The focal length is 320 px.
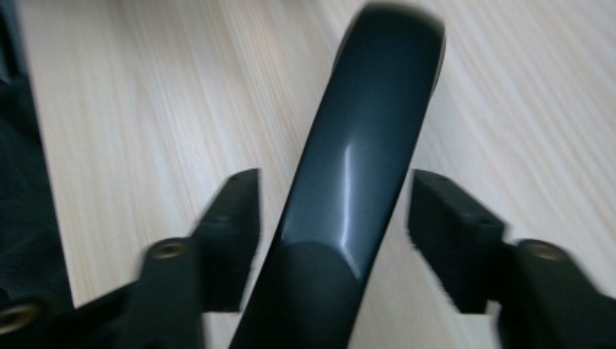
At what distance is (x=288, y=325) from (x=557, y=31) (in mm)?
238

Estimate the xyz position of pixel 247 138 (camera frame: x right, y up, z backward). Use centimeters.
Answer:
(-3.6, 2.1, -19.2)

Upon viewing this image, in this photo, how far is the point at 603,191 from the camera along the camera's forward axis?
175 millimetres

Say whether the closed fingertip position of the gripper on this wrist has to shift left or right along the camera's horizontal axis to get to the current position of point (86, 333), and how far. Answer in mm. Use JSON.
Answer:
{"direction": "left", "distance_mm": 50}

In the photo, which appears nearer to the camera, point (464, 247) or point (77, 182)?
point (464, 247)

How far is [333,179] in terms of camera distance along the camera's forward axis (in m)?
0.089

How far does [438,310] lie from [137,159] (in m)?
0.193

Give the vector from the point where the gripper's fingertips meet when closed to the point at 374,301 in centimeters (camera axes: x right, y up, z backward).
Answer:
(2.7, -6.2, -5.6)

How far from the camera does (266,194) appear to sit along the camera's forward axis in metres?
0.184

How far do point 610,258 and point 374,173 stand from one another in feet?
0.526

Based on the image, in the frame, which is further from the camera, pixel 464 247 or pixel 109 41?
pixel 109 41

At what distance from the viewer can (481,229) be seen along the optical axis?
0.223 feet

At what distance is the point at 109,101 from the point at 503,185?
0.806ft

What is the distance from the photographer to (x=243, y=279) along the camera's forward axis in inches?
3.03

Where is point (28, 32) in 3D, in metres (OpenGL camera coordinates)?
(-0.191, 0.097, -0.215)

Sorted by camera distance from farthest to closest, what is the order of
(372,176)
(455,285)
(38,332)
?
(372,176) > (455,285) > (38,332)

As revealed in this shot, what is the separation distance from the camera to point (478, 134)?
186 mm

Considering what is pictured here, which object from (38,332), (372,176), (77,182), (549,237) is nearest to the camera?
(38,332)

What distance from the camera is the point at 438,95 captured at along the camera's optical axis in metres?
0.192

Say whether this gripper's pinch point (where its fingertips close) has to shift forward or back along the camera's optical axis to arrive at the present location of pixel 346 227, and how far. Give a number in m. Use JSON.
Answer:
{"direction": "back", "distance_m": 0.026}

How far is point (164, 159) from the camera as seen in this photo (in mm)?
192

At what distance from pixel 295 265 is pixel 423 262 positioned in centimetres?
11.2

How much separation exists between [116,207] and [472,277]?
7.48 inches

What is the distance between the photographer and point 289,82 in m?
0.199

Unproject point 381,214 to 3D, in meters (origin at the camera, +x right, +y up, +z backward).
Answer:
(0.022, -0.012, -0.093)

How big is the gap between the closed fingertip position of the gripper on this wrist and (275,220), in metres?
0.075

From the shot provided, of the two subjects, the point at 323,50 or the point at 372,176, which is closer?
the point at 372,176
